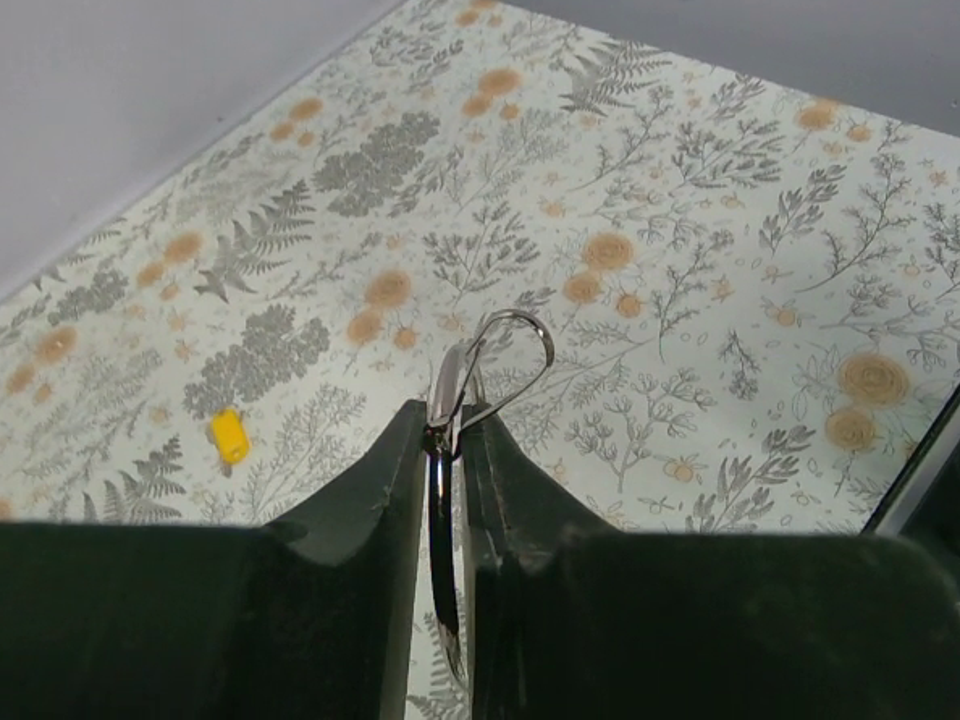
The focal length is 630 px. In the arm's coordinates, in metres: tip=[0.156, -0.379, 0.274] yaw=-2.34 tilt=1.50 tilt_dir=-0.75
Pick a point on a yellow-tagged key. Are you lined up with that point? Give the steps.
Yellow-tagged key: at (228, 432)
Where the gripper would land if lowered vertically: (530, 634)
Offset right in the picture ~ -0.220 m
Offset up in the picture ~ 0.150 m
Picture right, in the arm's axes = (cos(yaw), sin(yaw)) = (cos(-2.34), sin(-2.34)) = (-0.696, -0.718)
Picture up, in the arm's axes = (-sin(yaw), cos(yaw)) = (0.718, -0.696)
Move = offset right * picture right + offset up * picture up = -0.220 * (-0.696, -0.718) + 0.150 * (0.718, -0.696) = (0.261, 0.054) m
Target = tip + move = (0.156, -0.379) + (0.261, 0.054) = (0.417, -0.325) m
Length of the move = sqrt(0.261**2 + 0.054**2) = 0.267 m
Lined up (within 0.02 m)? 0.267 >= 0.02, so no
